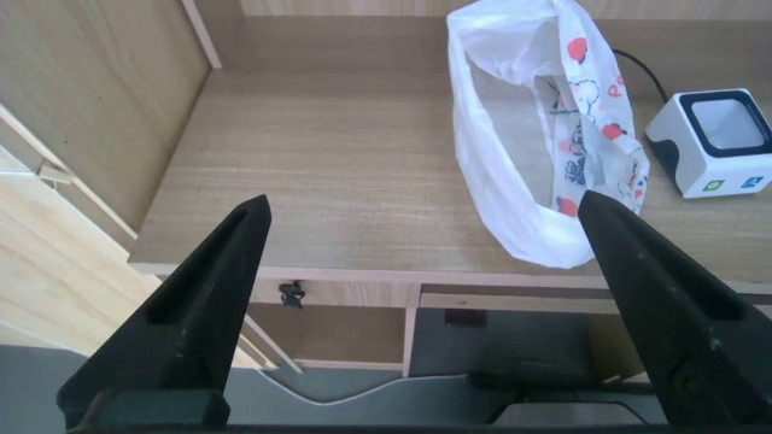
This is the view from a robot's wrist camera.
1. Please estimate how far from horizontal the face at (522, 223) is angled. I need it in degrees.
87°
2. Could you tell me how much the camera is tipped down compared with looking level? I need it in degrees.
56°
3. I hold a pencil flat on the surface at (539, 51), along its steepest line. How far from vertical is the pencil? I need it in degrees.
8°
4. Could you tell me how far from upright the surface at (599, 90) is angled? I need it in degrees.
40°
